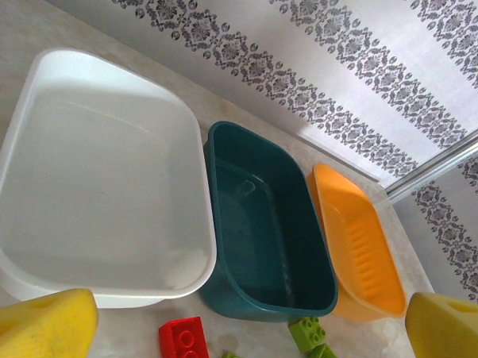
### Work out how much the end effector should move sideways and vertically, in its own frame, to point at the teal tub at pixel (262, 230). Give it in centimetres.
To line the gripper up with the teal tub at pixel (262, 230) in its own frame, it should move 2cm to the right and 16cm down.

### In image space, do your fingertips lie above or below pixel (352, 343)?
In the camera image, the fingertips are above pixel (352, 343).

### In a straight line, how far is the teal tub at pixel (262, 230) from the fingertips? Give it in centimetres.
Around 34cm, I'd say.

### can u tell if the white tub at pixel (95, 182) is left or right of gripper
I'm going with left.

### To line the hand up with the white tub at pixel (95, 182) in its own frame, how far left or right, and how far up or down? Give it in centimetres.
Move the gripper 15cm to the left and 5cm down.

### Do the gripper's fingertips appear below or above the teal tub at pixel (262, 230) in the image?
The gripper's fingertips appear below the teal tub at pixel (262, 230) in the image.

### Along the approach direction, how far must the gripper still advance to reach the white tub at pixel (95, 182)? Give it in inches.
Something like 8in.

